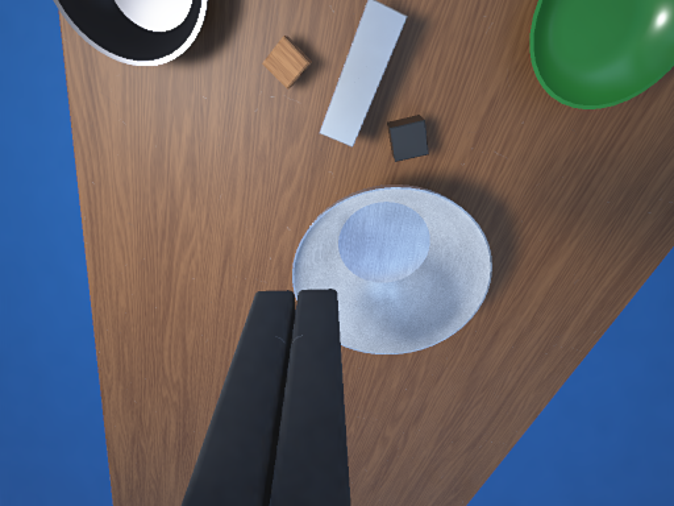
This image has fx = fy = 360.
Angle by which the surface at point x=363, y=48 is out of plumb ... 90°
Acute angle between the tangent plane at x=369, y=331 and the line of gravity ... 23°
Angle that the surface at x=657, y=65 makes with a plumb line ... 34°
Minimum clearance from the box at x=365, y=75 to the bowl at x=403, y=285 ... 3.6 cm
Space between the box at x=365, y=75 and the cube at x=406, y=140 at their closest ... 2.5 cm
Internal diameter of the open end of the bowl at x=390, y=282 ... 17.8 cm
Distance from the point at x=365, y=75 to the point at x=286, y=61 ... 6.7 cm
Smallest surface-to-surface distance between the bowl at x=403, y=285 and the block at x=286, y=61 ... 10.2 cm
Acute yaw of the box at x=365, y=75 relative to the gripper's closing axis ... 67°
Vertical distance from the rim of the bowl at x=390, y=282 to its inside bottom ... 7.3 cm
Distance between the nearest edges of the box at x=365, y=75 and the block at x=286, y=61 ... 2.7 cm
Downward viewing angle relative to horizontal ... 61°
